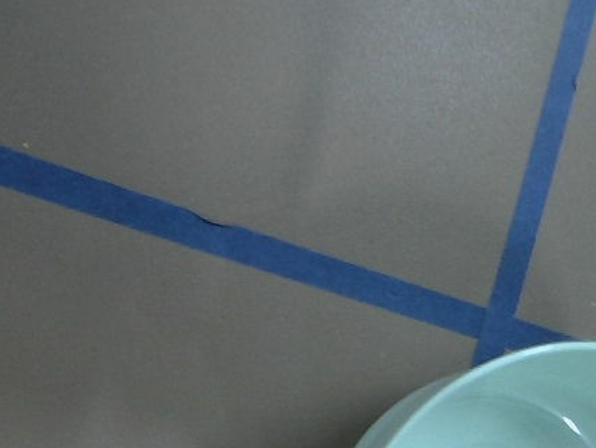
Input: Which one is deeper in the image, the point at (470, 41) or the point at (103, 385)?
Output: The point at (470, 41).
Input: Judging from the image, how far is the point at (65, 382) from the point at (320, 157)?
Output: 94 mm.
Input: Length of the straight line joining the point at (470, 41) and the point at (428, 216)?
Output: 56 mm.
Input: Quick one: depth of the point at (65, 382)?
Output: 171 mm.
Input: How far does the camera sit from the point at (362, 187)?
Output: 193 mm.
